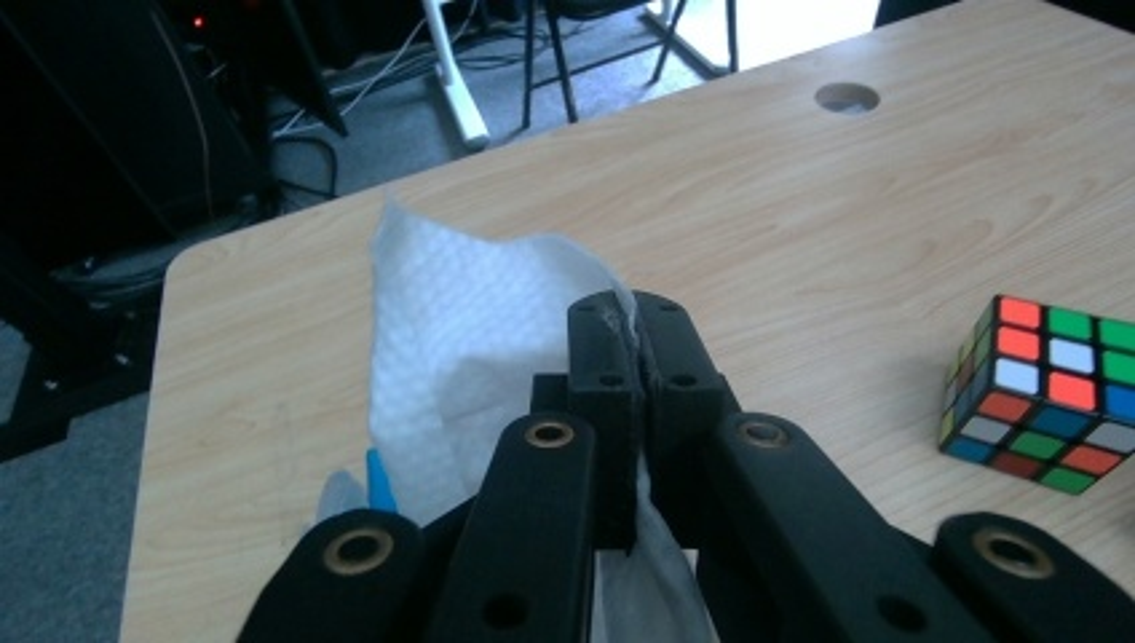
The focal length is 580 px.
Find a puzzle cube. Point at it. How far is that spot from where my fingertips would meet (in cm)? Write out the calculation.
Where the fingertips would meet: pixel (617, 360), depth ~ 11.4 cm
Puzzle cube: pixel (1037, 416), depth ~ 23.3 cm
Forward = object depth - fingertip depth = 23.3 - 11.4 = 11.9 cm
Right of the fingertips ~ 18.0 cm
Down from the fingertips ~ 3.1 cm
Straight-line distance = sqrt(forward**2 + right**2 + down**2) = sqrt(11.9**2 + 18.0**2 + 3.1**2) = 21.8 cm
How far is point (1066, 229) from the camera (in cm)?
35.5
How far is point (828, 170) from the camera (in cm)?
41.9
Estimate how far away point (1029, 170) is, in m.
0.393
